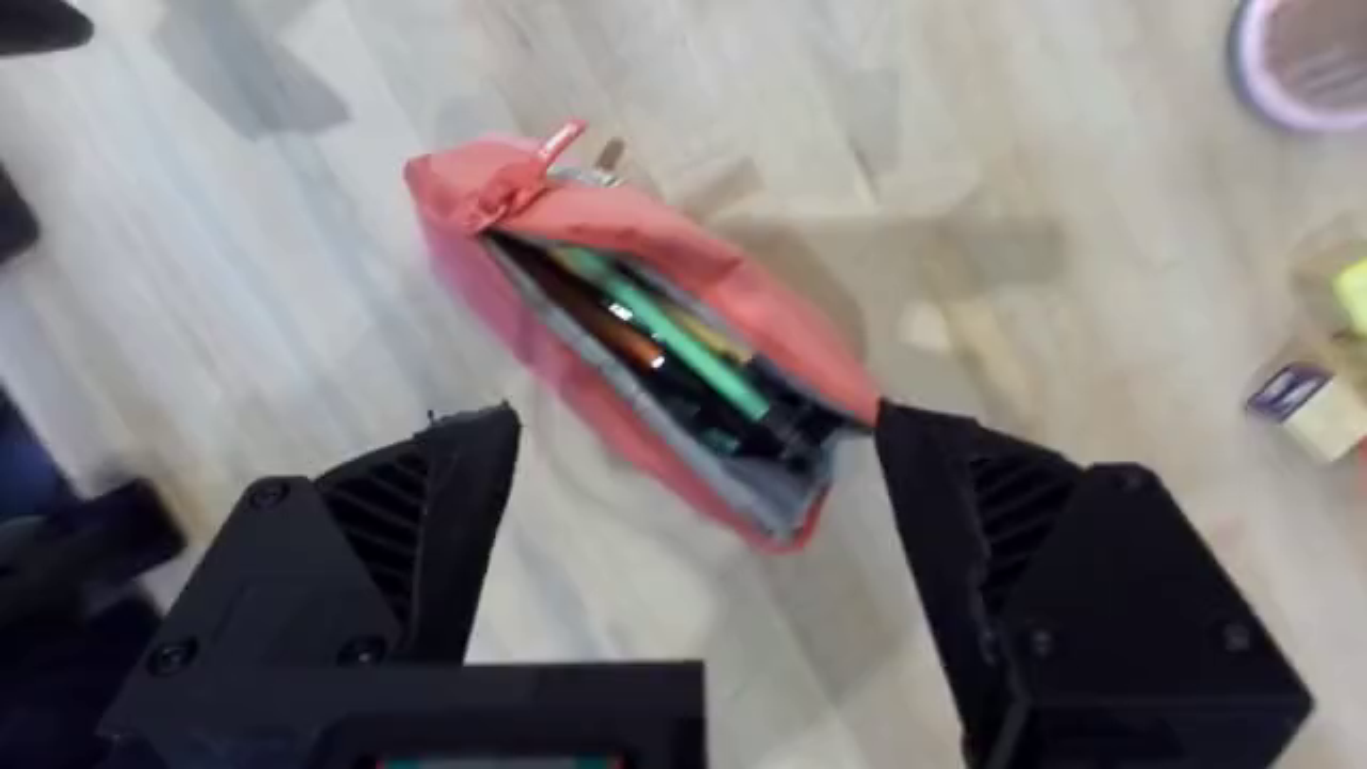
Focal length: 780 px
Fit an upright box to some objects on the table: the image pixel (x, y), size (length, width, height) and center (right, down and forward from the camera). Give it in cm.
1. red pencil case: [477, 195]; [21.4, 9.2, 9.9]; [-1.6, -3.0, 33.5] cm

